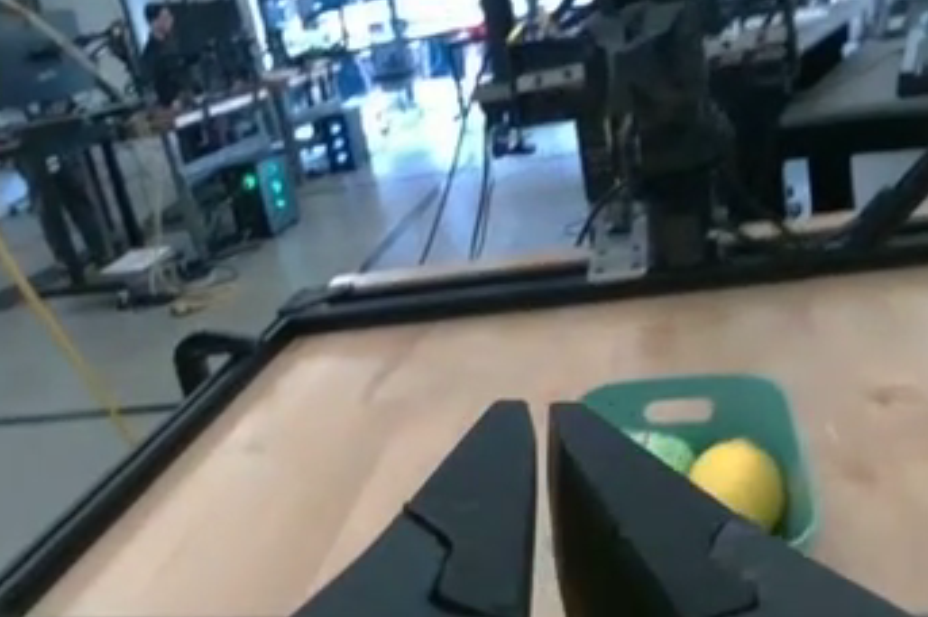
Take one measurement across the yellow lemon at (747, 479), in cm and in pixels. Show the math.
Real size ≈ 4.2 cm
Endpoints: (706, 451), (784, 505)
Size in the image = √((784 - 706)² + (505 - 451)²) = 95 px
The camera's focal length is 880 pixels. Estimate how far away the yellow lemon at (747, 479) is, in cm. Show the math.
Depth = focal length · real size / size in the image = 880 · 4.2 / 95 = 38.9 cm
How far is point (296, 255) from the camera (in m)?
4.730
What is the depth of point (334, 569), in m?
0.460
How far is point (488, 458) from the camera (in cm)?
8.6
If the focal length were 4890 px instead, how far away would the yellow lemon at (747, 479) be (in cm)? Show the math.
Depth = focal length · real size / size in the image = 4890 · 4.2 / 95 = 216.2 cm
